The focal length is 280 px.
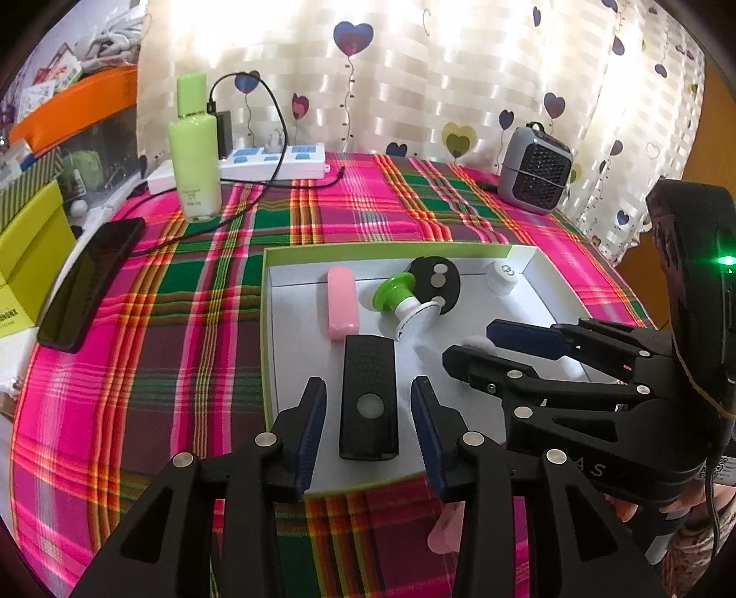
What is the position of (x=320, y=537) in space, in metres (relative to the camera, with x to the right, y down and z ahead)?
(-0.022, 0.105, 0.101)

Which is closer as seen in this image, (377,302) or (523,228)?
(377,302)

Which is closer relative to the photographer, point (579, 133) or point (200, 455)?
point (200, 455)

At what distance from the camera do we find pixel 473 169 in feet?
1.526

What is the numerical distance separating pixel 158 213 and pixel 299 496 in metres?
0.338

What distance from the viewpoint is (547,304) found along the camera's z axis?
227 mm

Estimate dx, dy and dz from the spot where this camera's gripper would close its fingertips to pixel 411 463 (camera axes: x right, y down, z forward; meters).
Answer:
(0.023, 0.044, 0.003)

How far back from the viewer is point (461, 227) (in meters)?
0.293

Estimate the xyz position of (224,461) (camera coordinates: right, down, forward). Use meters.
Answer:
(-0.043, 0.044, 0.069)

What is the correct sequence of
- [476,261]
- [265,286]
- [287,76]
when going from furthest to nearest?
[287,76]
[476,261]
[265,286]

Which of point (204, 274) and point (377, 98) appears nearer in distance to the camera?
point (204, 274)

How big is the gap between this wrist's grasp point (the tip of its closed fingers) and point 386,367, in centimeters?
1.8

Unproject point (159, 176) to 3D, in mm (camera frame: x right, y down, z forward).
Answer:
(-278, -182, 270)

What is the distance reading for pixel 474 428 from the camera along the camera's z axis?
14.9 cm

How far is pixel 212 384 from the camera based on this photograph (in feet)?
0.467

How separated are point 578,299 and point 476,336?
11.4cm

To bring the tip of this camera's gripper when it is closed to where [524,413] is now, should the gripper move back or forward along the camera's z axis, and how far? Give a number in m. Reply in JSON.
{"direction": "back", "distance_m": 0.047}

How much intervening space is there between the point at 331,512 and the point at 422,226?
0.841 ft

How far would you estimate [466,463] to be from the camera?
0.070 m

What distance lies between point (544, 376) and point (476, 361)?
0.304 feet

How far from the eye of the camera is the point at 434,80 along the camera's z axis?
14.39 inches

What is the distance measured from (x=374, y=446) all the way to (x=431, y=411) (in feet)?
0.126

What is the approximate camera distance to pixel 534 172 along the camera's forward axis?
1.083 feet

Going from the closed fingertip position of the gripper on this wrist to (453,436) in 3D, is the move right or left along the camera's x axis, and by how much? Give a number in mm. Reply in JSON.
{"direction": "right", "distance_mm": 27}

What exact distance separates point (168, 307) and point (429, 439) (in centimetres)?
19.4

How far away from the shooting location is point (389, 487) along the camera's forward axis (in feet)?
0.401

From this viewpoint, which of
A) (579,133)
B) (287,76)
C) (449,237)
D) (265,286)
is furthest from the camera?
(579,133)
